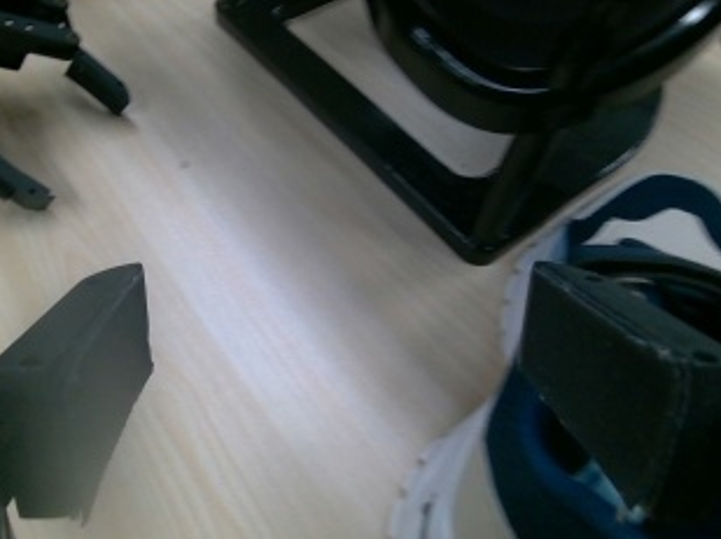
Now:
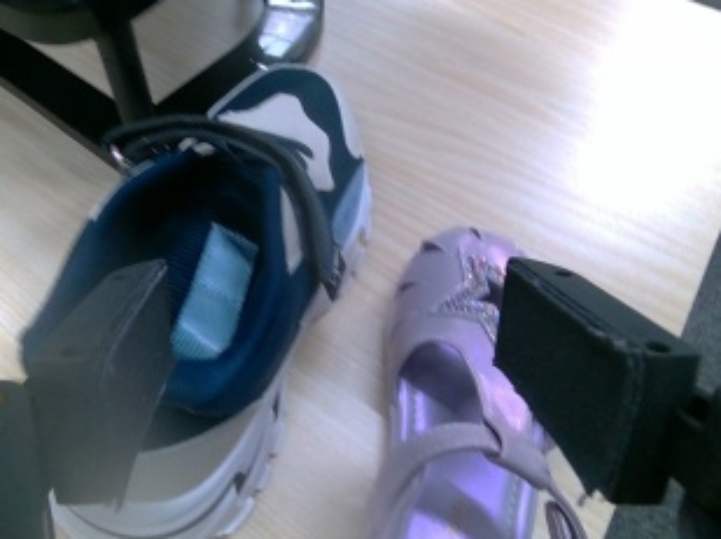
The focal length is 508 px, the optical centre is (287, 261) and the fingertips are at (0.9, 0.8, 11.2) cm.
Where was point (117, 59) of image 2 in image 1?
[527, 155]
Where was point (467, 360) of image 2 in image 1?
out of view
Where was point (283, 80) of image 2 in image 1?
[673, 193]
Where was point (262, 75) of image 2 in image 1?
[640, 179]
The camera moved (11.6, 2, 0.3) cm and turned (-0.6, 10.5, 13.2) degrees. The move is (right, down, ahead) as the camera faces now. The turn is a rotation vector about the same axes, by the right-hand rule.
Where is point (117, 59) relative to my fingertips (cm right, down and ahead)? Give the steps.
In image 1: (527, 155)
Lens distortion: small
With the camera's turn undone = (527, 155) rotated by (0.6, -10.5, -13.2) degrees = (394, 117)
Disparity in x = 394 − 117 = 277 px
Pixels from centre = 394 − 287 = 107 px
Depth = (focal length × move right − pixels from centre × move ahead) / disparity = (508 × 11.6 − 107 × 0.3) / 277 = (5892.8 − 32.1) / 277 = 5860.7 / 277 = 21.2 cm
Right of the camera = (x − centre x) × depth / focal length = (117 − 287) × 21.2 / 508 = -7.1 cm
Down from the camera = (y − centre y) × depth / focal length = (59 − 261) × 21.2 / 508 = -8.4 cm
Offset = (right, down, depth) − fingertips = (-7.1, -8.4, 21.2) − (0.9, 0.8, 11.2) = (-8.0, -9.2, 10.0) cm
If I closed now, would that point be between the fingertips? no
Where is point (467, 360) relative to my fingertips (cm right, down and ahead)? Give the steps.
In image 1: out of view, so can't triangulate
Depth by eye ≈ 16.8 cm
Right of the camera = (x − centre x) × depth / focal length = (467 − 287) × 16.8 / 508 = 6.0 cm
Down from the camera = (y − centre y) × depth / focal length = (360 − 261) × 16.8 / 508 = 3.3 cm
Offset = (right, down, depth) − fingertips = (6.0, 3.3, 16.8) − (0.9, 0.8, 11.2) = (5.1, 2.5, 5.6) cm
If I closed now, would that point be between the fingertips? no
